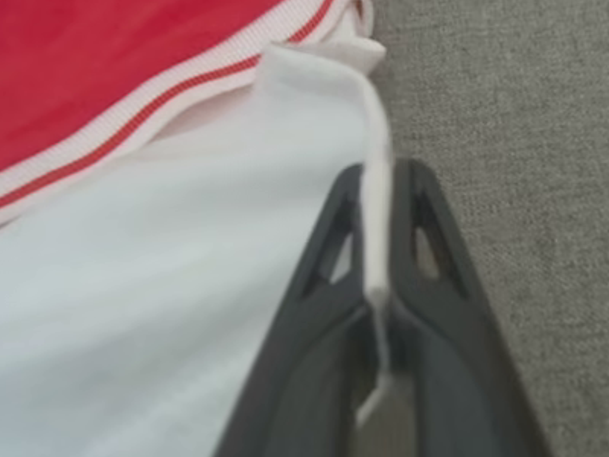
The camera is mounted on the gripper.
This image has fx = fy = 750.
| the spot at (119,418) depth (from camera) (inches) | 5.0 |
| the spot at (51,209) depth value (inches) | 5.9 |
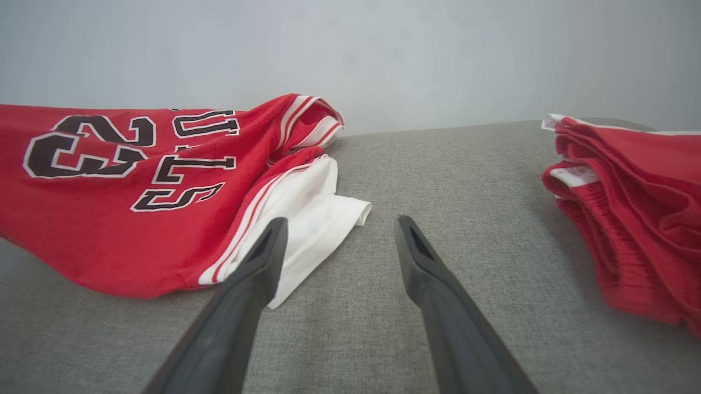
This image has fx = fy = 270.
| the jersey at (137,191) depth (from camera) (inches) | 8.6 |
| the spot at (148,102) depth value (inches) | 19.8 |
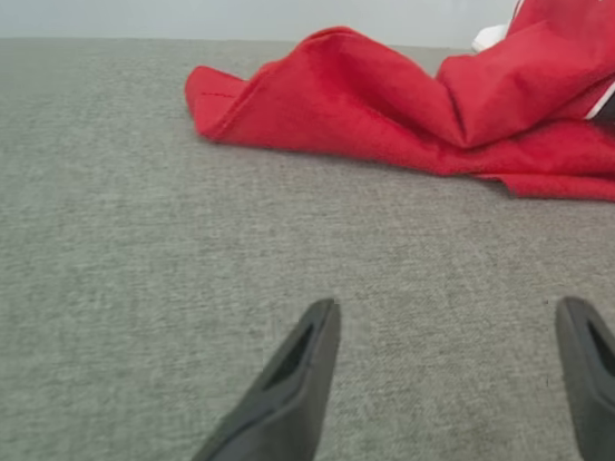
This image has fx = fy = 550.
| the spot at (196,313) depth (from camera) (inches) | 6.0 |
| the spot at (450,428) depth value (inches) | 4.9 |
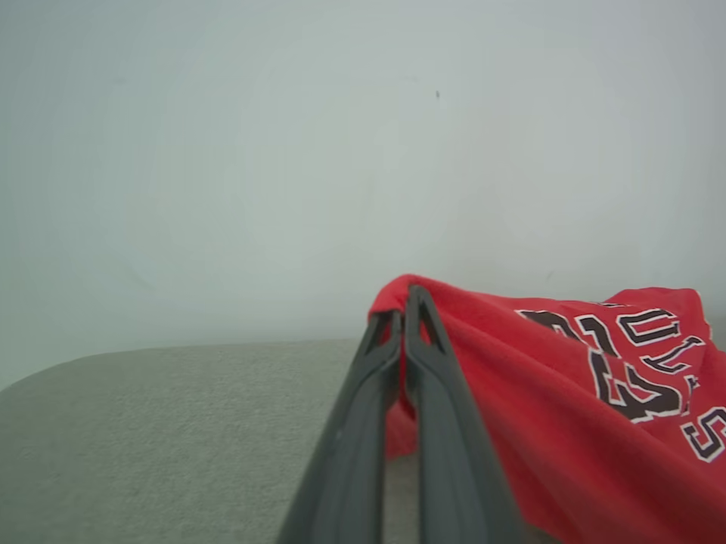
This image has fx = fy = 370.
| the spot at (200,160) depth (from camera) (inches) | 17.5 |
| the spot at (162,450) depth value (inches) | 9.5 |
